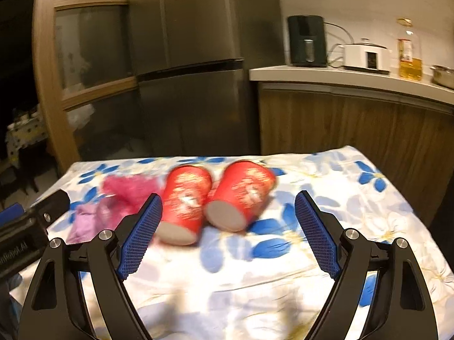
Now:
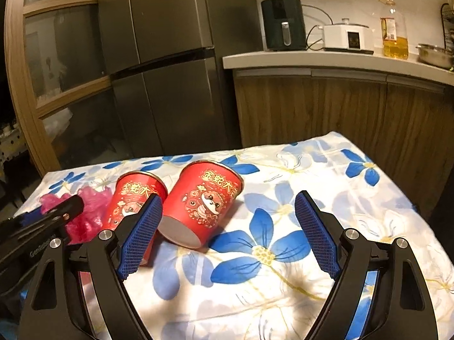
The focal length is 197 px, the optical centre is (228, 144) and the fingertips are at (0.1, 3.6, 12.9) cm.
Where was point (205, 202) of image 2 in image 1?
[251, 192]
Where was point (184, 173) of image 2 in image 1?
[229, 169]
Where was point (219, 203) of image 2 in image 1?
[262, 193]
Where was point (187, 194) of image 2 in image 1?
[236, 185]
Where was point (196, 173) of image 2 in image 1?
[241, 169]
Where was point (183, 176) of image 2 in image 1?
[229, 172]
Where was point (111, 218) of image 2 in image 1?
[169, 202]
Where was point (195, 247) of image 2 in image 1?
[237, 229]
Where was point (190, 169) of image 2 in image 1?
[234, 166]
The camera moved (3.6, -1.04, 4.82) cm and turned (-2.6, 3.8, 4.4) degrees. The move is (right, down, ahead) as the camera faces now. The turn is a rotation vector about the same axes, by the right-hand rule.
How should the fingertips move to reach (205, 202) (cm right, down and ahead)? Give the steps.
Match in image 1: (251, 192)
Lens distortion: small
Corrected for the turn = (251, 192) rotated by (2.6, -3.8, -4.4) degrees = (241, 181)
Parallax in x = 241 - 205 = 36 px
Pixels from centre = 241 - 228 = 13 px
Depth = (focal length · move right - pixels from centre · move ahead) / parallax = (197 · 3.6 - 13 · 4.82) / 36 = (709.2 - 62.66) / 36 = 646.54 / 36 = 18.0 cm
Right of the camera ≈ -2.2 cm
Down from the camera ≈ 5.5 cm
From the fingertips = (right, down, depth) - fingertips = (-2.2, 5.5, 18.0) - (0.1, 3.6, 12.9) = (-2.3, 1.9, 5.1) cm
Between the fingers? no
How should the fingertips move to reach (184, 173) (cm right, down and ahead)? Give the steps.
Match in image 1: (229, 169)
Lens distortion: small
Corrected for the turn = (229, 169) rotated by (2.6, -3.8, -4.4) degrees = (218, 160)
Parallax in x = 218 - 184 = 34 px
Pixels from centre = 218 - 228 = -10 px
Depth = (focal length · move right - pixels from centre · move ahead) / parallax = (197 · 3.6 - (-10) · 4.82) / 34 = (709.2 - (-48.2)) / 34 = 757.4 / 34 = 22.3 cm
Right of the camera ≈ -5.1 cm
Down from the camera ≈ 3.4 cm
From the fingertips = (right, down, depth) - fingertips = (-5.1, 3.4, 22.3) - (0.1, 3.6, 12.9) = (-5.2, -0.2, 9.4) cm
Between the fingers? no
